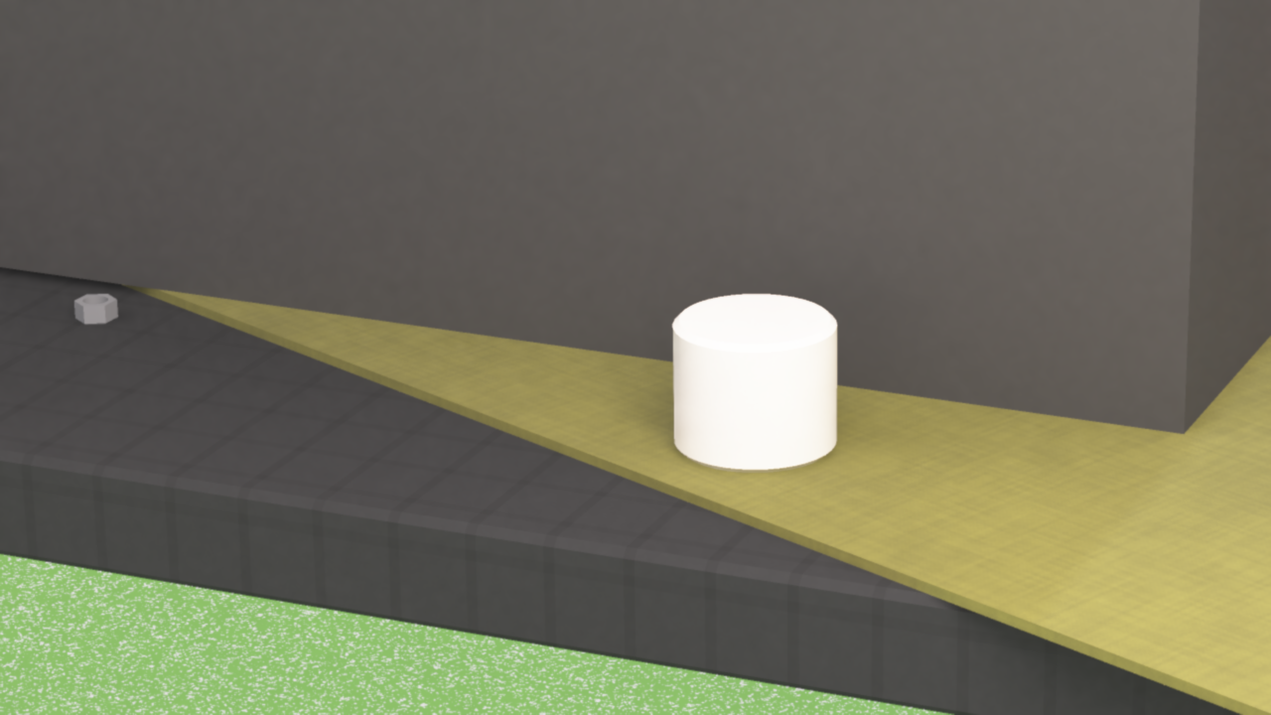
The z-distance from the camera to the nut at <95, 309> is 97.7 cm.
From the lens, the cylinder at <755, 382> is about 85.7 cm away.
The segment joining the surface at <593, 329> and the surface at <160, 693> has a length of 207.8 cm.
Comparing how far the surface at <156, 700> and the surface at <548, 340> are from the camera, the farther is the surface at <156, 700>.
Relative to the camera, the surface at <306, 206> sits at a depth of 96.9 cm.
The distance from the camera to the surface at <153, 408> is 91.9 cm.
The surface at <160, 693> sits 297.2 cm from the camera.
